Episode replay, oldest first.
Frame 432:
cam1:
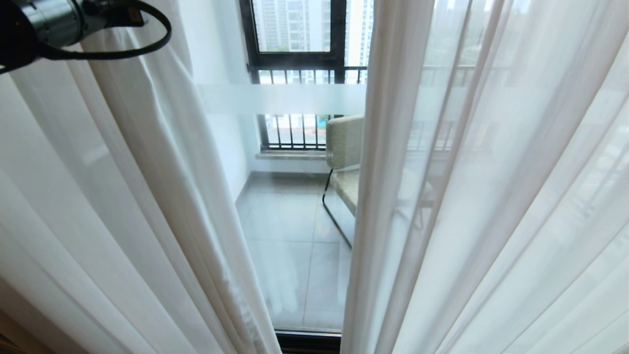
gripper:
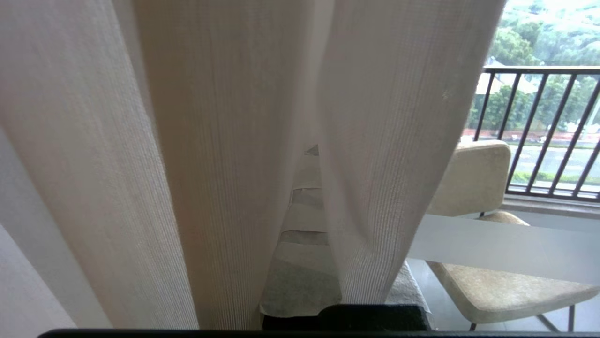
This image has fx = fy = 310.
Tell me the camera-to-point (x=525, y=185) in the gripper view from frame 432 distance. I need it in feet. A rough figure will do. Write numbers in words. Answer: six feet
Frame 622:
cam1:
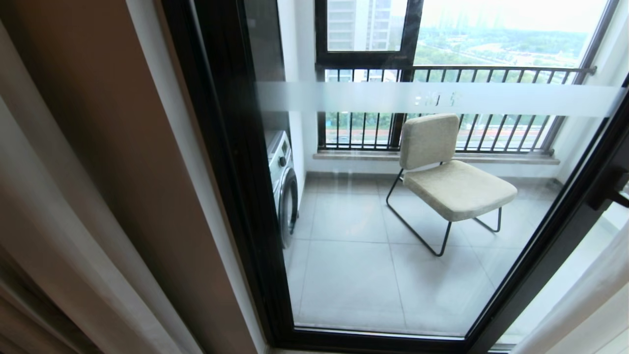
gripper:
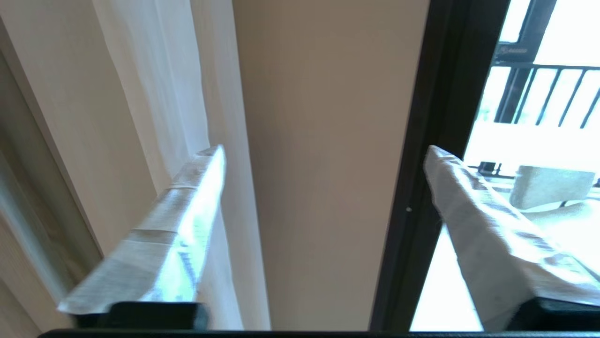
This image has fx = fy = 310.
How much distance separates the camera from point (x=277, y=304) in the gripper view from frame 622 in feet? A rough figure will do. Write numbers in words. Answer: two feet
